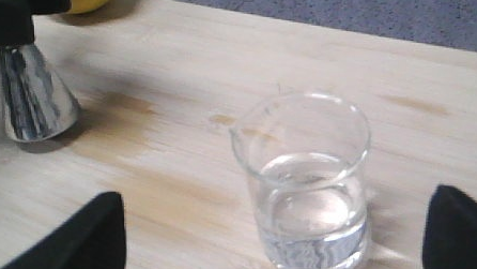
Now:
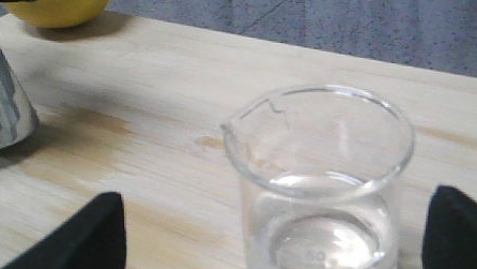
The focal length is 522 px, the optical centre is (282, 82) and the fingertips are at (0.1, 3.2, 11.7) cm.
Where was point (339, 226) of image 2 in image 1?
[322, 197]
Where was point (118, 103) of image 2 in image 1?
[142, 86]
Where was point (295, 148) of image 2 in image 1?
[286, 136]
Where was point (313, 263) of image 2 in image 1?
[304, 222]
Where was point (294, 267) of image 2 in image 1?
[291, 226]
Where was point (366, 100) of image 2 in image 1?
[338, 102]
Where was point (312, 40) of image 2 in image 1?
[306, 8]
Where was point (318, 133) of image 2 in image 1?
[302, 124]
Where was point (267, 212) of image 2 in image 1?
[269, 191]
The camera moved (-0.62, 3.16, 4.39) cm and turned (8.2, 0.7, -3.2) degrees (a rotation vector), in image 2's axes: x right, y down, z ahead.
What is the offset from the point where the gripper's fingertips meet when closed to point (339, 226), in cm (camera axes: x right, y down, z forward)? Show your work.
Match in image 1: (322, 197)
Lens distortion: small
With the camera's turn undone = (322, 197) rotated by (-8.2, -0.7, 3.2) degrees = (308, 280)
Disparity in y = 280 - 226 = 54 px
Pixels from centre = 280 - 82 = 198 px
Depth = (focal length · move down - pixels from centre · move ahead) / disparity = (522 · 3.16 - 198 · 4.39) / 54 = (1649.52 - 869.22) / 54 = 780.3 / 54 = 14.4 cm
Right of the camera = (x - centre x) · depth / focal length = (339 - 282) · 14.4 / 522 = 1.6 cm
Down from the camera = (y - centre y) · depth / focal length = (226 - 82) · 14.4 / 522 = 4.0 cm
Offset = (right, down, depth) - fingertips = (1.6, 4.0, 14.4) - (0.1, 3.2, 11.7) = (1.5, 0.8, 2.7) cm
Between the fingers? no
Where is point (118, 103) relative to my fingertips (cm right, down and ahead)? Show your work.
Match in image 1: (142, 86)
Lens distortion: small
With the camera's turn undone = (142, 86) rotated by (-8.2, -0.7, 3.2) degrees = (132, 153)
Disparity in y = 153 - 103 = 50 px
Pixels from centre = 153 - 82 = 71 px
Depth = (focal length · move down - pixels from centre · move ahead) / disparity = (522 · 3.16 - 71 · 4.39) / 50 = (1649.52 - 311.69) / 50 = 1337.83 / 50 = 26.8 cm
Right of the camera = (x - centre x) · depth / focal length = (118 - 282) · 26.8 / 522 = -8.4 cm
Down from the camera = (y - centre y) · depth / focal length = (103 - 82) · 26.8 / 522 = 1.1 cm
Offset = (right, down, depth) - fingertips = (-8.4, 1.1, 26.8) - (0.1, 3.2, 11.7) = (-8.5, -2.1, 15.1) cm
Between the fingers? no
